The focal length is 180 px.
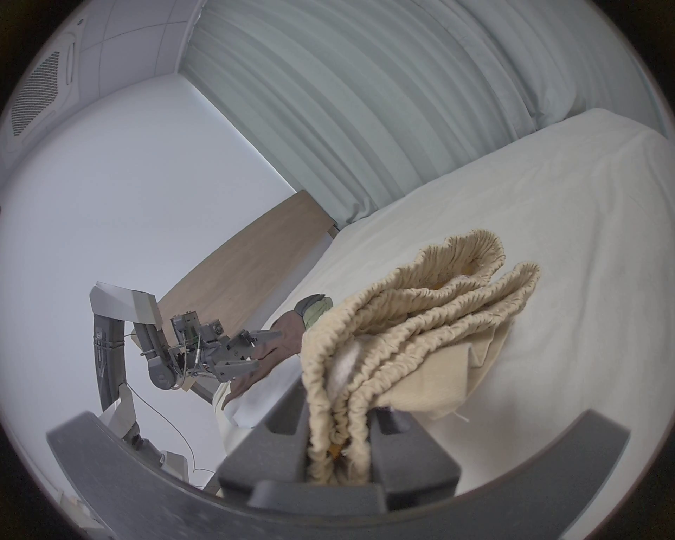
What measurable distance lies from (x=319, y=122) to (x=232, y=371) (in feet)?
4.40

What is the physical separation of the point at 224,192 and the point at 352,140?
91.0 centimetres

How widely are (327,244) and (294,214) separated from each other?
33.9 cm

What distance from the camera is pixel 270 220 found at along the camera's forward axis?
116.2cm

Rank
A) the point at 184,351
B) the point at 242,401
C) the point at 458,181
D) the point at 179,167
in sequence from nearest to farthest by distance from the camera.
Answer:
the point at 184,351
the point at 242,401
the point at 458,181
the point at 179,167

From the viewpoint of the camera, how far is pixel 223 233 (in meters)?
1.01

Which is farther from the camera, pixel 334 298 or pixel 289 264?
pixel 289 264

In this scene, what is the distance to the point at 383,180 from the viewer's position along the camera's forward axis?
3.656 feet

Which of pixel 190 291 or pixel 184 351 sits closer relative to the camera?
pixel 184 351

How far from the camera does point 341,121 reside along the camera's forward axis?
3.073 feet

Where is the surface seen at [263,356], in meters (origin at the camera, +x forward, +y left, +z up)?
(0.533, 0.235, -0.275)

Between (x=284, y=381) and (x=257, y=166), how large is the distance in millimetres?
1490

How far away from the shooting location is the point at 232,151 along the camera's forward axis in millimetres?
1154

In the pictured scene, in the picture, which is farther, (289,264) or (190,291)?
(289,264)

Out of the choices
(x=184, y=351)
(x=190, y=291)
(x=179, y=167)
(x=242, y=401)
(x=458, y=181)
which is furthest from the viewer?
(x=179, y=167)

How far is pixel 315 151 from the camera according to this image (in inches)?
44.84

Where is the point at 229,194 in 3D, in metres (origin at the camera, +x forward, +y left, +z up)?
(1.082, 0.731, 0.517)

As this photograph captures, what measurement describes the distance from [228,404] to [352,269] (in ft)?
2.11

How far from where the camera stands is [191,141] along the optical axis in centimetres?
95.3

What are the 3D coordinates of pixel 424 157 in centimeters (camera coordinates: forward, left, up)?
(87.7, -50.1, 64.7)

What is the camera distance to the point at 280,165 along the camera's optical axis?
1.29 metres

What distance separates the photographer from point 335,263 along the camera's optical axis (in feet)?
3.00

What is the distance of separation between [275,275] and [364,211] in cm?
78.7
